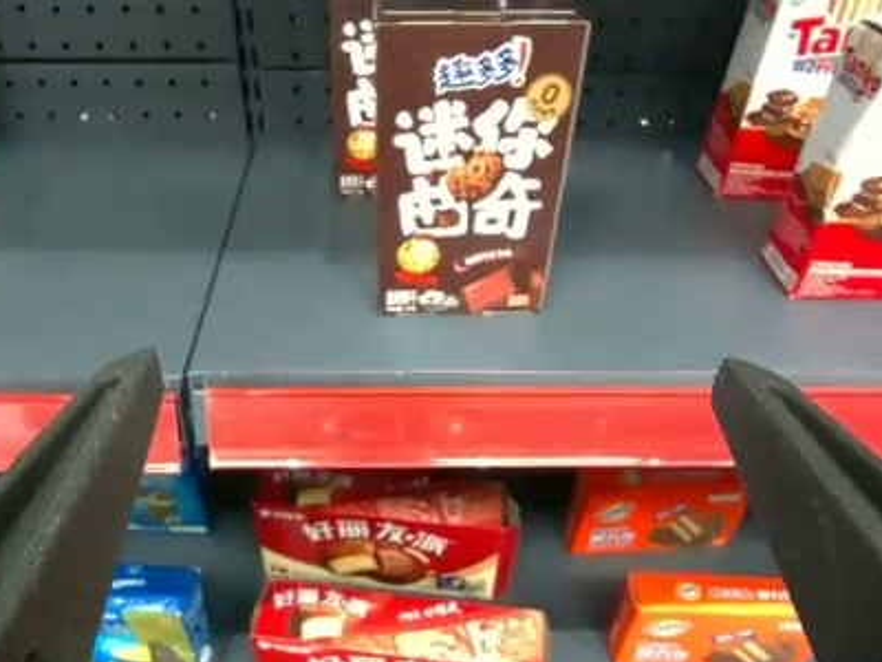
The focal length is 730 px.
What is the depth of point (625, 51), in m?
0.591
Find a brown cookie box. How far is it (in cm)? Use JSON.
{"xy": [479, 58], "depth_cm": 34.8}
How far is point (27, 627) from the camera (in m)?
0.077
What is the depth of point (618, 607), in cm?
67.8
